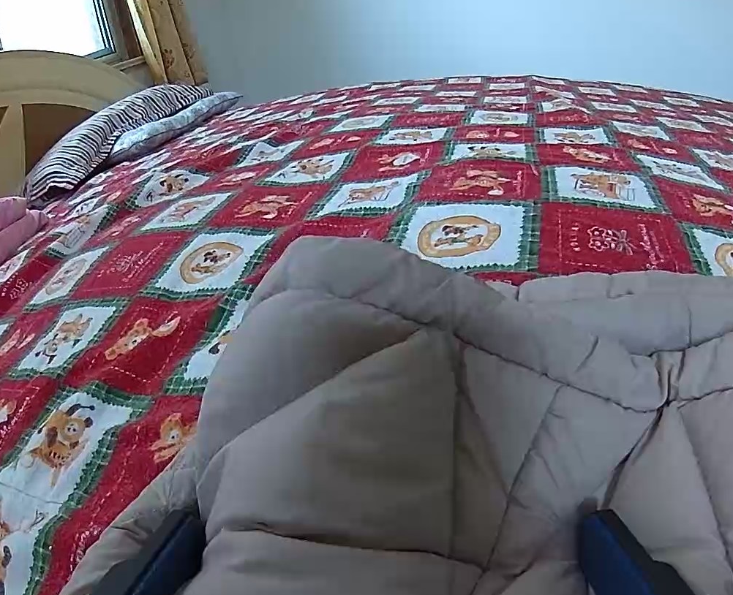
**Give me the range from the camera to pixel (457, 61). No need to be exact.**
It's 67 inches away.

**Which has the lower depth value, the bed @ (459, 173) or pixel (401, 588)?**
The closer one is pixel (401, 588).

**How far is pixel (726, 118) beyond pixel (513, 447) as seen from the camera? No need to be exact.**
Pixel (726, 118) sits 19 inches further back.

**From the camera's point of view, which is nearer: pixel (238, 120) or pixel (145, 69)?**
Should be pixel (238, 120).

